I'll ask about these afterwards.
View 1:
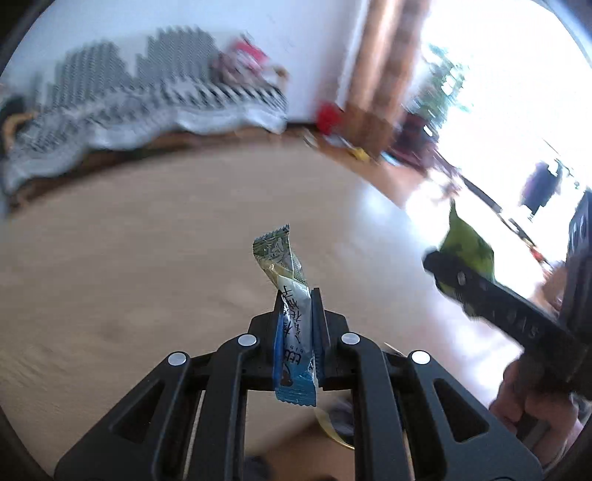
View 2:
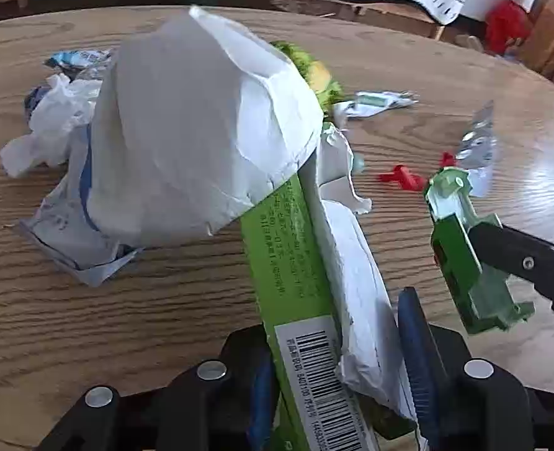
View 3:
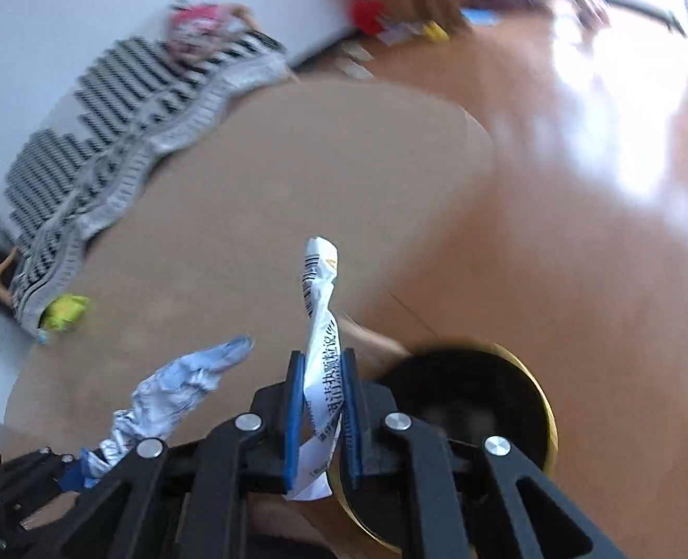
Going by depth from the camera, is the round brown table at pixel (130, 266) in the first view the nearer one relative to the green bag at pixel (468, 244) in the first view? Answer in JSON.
{"result": false}

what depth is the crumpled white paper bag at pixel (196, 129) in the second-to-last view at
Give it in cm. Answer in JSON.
{"result_cm": 9.0}

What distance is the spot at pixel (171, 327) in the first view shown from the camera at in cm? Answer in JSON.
{"result_cm": 19.4}

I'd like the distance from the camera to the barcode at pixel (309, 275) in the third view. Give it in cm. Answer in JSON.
{"result_cm": 13.4}

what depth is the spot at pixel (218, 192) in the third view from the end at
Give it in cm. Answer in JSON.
{"result_cm": 37.0}

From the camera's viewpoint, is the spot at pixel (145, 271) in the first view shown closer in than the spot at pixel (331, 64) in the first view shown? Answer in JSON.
{"result": true}

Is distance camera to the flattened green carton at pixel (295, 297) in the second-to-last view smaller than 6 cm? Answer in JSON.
{"result": false}

